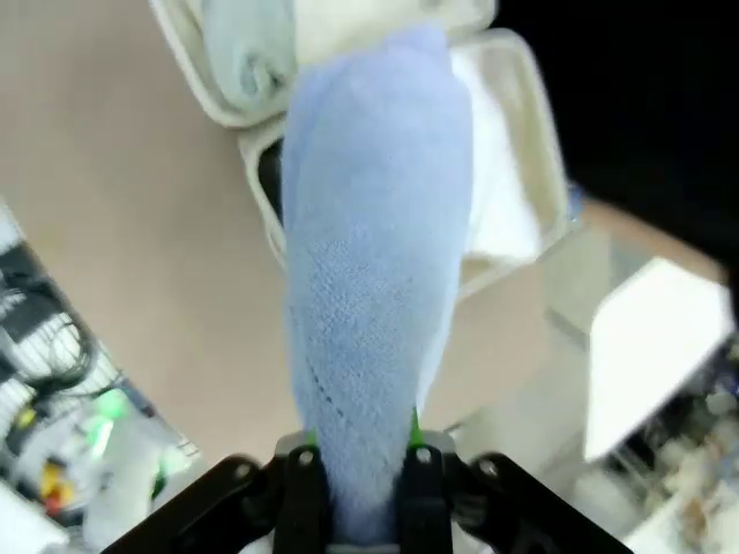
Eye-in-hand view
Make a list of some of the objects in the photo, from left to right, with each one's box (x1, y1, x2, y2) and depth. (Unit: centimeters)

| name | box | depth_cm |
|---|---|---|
| black cable | [2, 272, 100, 397] | 49.9 |
| white towel | [294, 0, 432, 66] | 38.7 |
| white towel | [451, 52, 542, 265] | 40.0 |

